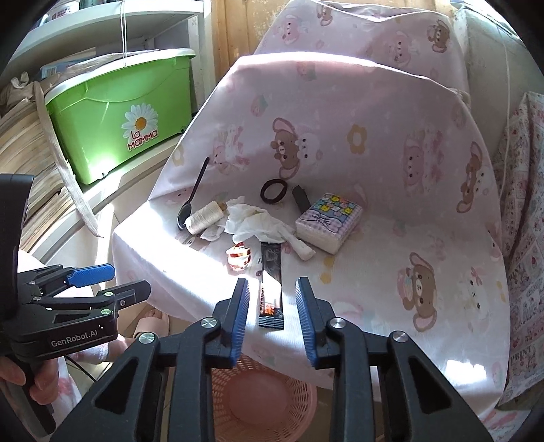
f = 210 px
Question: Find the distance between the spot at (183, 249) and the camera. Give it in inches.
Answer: 9 inches

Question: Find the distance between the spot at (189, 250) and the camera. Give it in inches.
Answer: 9 inches

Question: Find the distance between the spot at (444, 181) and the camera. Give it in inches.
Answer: 8 inches

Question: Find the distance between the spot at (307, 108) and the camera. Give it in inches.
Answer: 9 inches

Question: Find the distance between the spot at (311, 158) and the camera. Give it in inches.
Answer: 10 inches

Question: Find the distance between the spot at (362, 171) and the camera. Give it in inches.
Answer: 9 inches

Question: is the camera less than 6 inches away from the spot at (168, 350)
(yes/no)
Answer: yes

